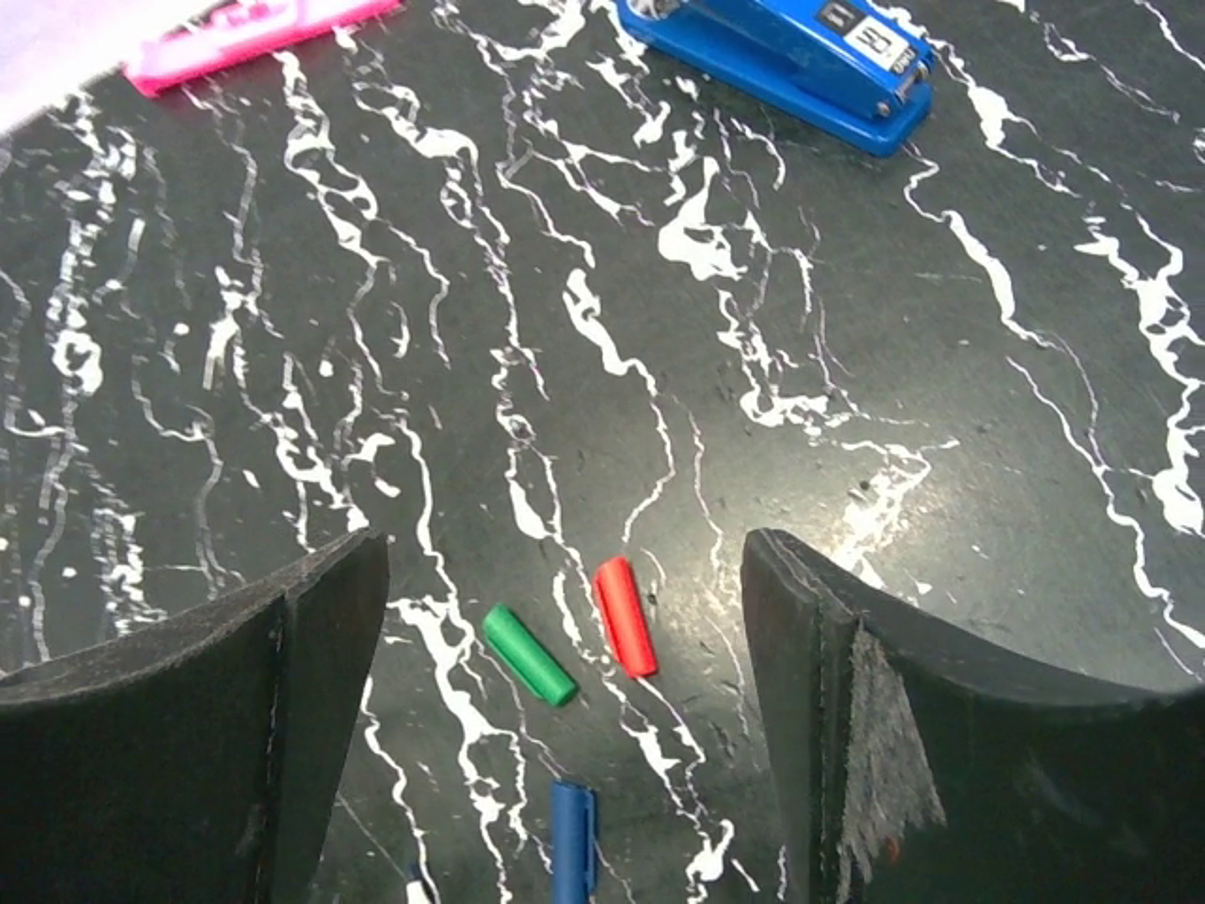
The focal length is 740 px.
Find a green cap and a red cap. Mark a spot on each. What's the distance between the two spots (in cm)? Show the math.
Green cap: at (530, 656), depth ~ 26.8 cm
Red cap: at (626, 614), depth ~ 26.4 cm
Offset across the image ~ 3.8 cm
Depth offset = 26.8 - 26.4 = 0.4 cm
Total distance = sqrt(offset across the image**2 + depth offset**2) = sqrt(3.8**2 + 0.4**2) = 3.8 cm
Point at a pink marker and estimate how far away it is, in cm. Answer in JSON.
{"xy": [255, 38], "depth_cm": 39.2}
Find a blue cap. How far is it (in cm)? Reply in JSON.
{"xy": [573, 839], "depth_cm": 25.0}
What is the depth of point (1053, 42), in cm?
29.0
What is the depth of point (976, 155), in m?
0.286
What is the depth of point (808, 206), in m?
0.298
